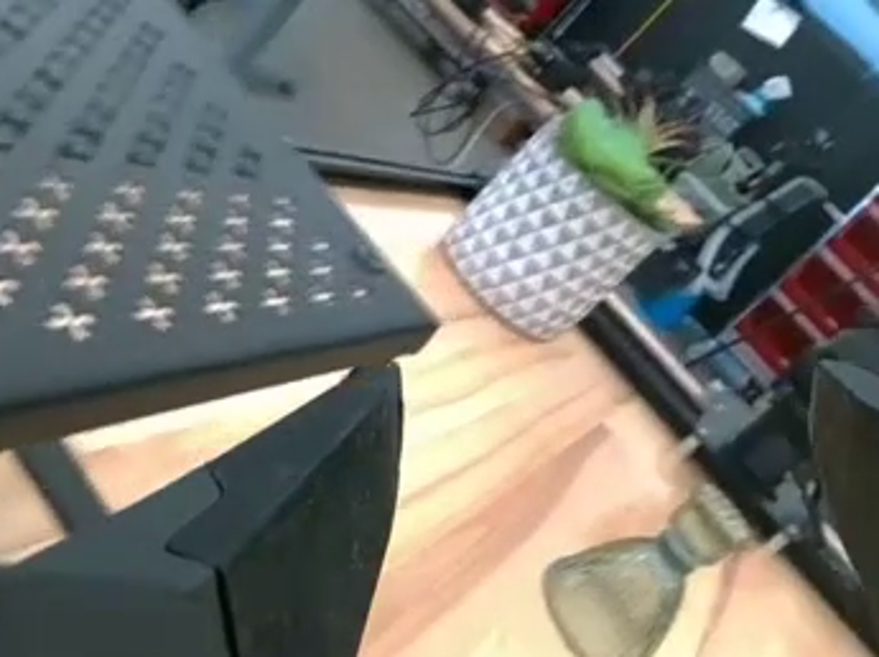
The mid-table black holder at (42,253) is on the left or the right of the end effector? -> Left.
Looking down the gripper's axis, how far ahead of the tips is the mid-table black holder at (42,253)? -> Approximately 2.6 cm.
